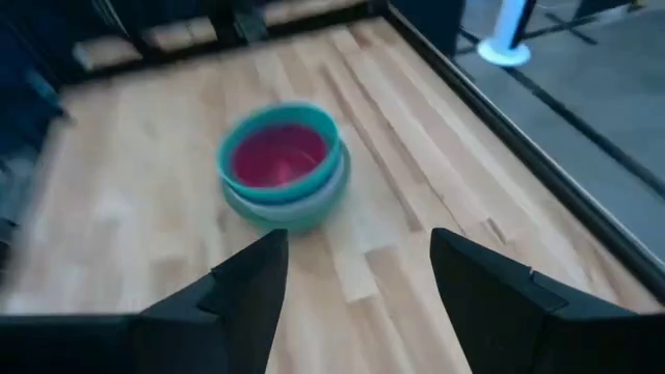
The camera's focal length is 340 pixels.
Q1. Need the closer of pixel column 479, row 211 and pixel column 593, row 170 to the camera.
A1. pixel column 479, row 211

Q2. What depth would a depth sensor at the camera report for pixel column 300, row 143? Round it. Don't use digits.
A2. forty-six centimetres

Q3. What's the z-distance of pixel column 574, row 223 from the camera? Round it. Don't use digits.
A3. forty-one centimetres

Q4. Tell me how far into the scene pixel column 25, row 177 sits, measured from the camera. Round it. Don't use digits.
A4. fifty-six centimetres

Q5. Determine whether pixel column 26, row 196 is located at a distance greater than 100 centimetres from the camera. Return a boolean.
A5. false

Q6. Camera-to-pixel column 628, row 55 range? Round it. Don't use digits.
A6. one hundred eighty-six centimetres

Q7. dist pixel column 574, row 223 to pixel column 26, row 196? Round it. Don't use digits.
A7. seventy-nine centimetres

